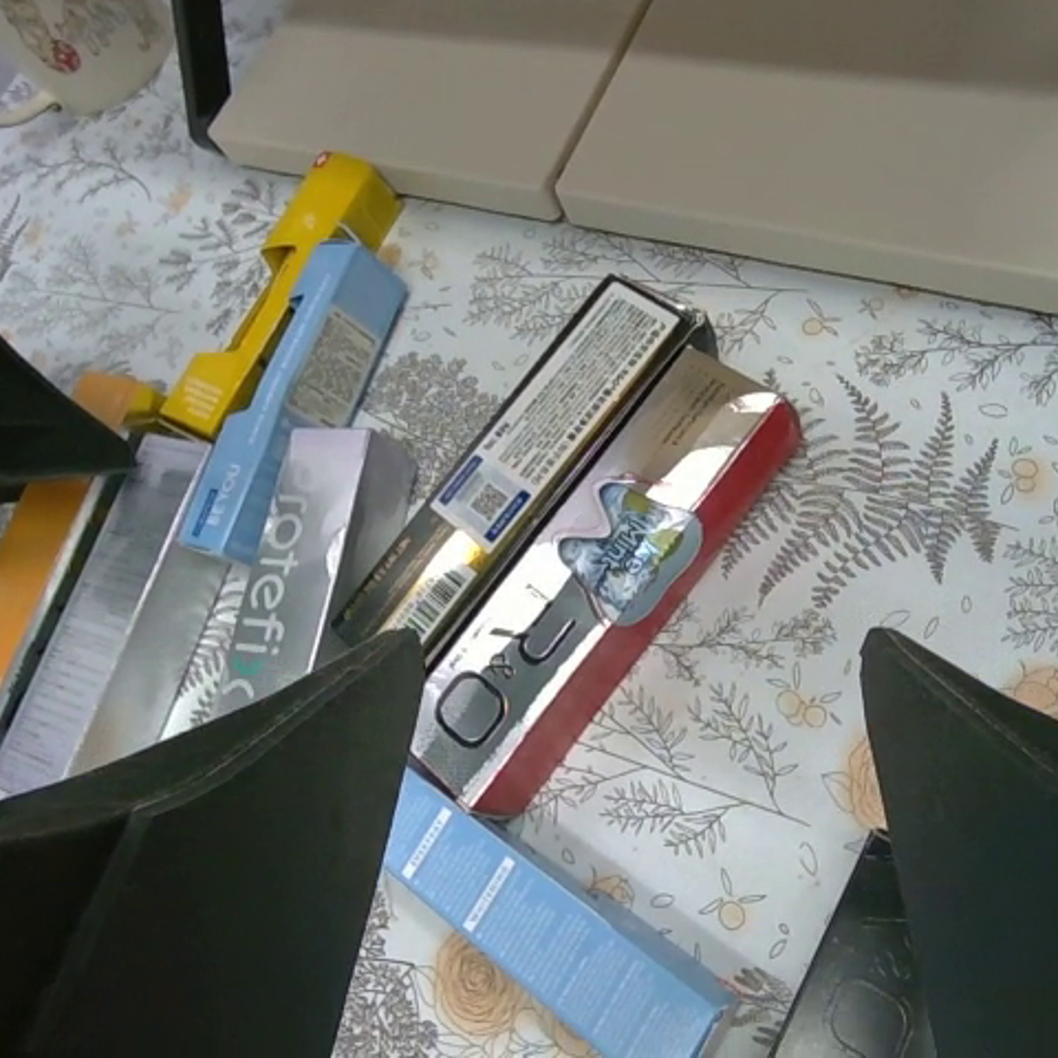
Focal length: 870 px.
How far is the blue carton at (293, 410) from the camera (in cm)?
40.7
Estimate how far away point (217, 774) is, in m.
0.09
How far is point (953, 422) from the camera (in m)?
0.34
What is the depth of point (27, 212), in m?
0.56
